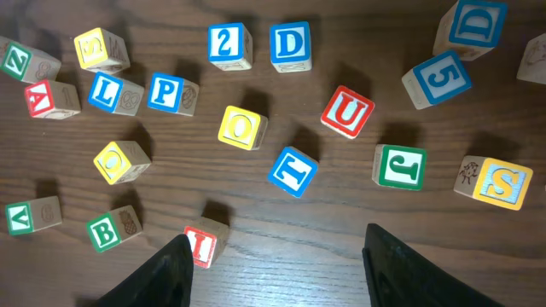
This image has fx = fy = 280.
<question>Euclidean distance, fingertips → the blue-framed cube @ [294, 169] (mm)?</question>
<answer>about 123 millimetres</answer>
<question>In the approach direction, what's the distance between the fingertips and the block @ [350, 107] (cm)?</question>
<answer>about 12.8 centimetres</answer>
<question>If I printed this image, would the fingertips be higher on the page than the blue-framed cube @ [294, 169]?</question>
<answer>no</answer>
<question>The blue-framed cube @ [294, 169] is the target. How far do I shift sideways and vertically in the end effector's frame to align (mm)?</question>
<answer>18 millimetres right / 30 millimetres down</answer>
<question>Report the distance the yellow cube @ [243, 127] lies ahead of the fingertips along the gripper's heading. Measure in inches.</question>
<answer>about 5.4 inches</answer>
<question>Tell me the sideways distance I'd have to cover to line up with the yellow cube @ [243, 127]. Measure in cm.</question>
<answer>2.2 centimetres left</answer>
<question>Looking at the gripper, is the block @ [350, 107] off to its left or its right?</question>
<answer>right</answer>
